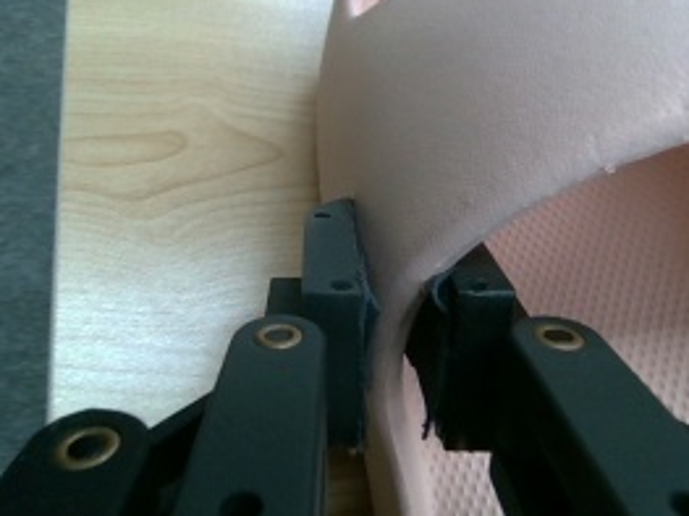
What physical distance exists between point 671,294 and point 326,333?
11.8 centimetres

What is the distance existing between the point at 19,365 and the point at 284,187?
67.9 centimetres

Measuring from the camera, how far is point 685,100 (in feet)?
0.234

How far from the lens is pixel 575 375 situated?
0.221ft

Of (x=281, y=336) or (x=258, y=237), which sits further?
(x=258, y=237)

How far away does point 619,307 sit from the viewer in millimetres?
150

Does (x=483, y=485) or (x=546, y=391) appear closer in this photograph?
(x=546, y=391)

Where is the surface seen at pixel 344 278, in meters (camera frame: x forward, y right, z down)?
(0.081, 0.000, 0.003)

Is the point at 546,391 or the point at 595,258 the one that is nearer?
the point at 546,391

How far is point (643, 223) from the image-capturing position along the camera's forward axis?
163 millimetres

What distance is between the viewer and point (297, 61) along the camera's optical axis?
165 millimetres

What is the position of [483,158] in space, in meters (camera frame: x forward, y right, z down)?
(0.081, 0.020, -0.014)

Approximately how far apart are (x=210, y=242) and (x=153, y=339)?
0.088 feet

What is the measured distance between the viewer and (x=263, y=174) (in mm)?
149

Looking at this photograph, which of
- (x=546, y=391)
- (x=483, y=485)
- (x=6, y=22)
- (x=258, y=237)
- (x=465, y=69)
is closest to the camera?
(x=546, y=391)

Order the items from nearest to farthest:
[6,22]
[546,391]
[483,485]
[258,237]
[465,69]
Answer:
[546,391]
[465,69]
[483,485]
[258,237]
[6,22]

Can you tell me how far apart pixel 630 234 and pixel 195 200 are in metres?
0.119

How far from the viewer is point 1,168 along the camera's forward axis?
75.7 centimetres

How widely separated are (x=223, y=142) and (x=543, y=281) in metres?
0.091

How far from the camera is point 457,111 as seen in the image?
0.085m

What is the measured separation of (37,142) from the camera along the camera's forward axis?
78.4 centimetres

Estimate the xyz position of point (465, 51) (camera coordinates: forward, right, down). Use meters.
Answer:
(0.087, 0.018, -0.032)
